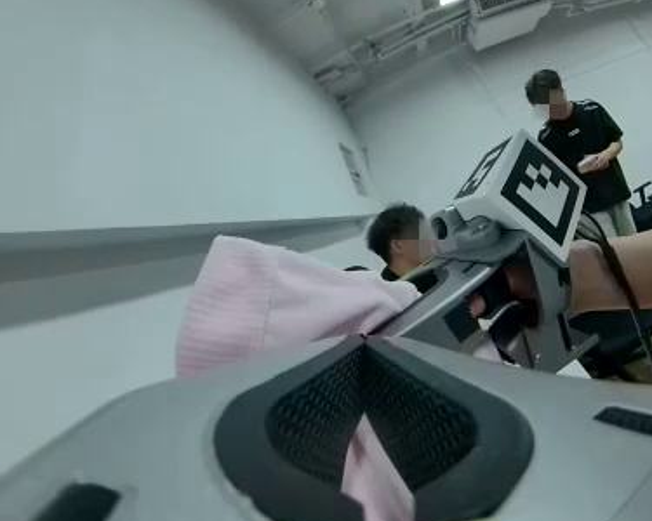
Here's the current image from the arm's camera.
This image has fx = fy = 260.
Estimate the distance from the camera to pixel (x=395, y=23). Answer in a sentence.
The distance between the camera and pixel (x=395, y=23) comes out to 6.1 feet.
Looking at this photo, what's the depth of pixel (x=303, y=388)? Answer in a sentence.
The camera sees pixel (x=303, y=388) at a depth of 0.3 feet.
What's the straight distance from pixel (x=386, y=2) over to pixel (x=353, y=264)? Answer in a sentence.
The distance separating pixel (x=386, y=2) and pixel (x=353, y=264) is roughly 7.7 feet.
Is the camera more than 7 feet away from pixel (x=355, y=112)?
Yes.
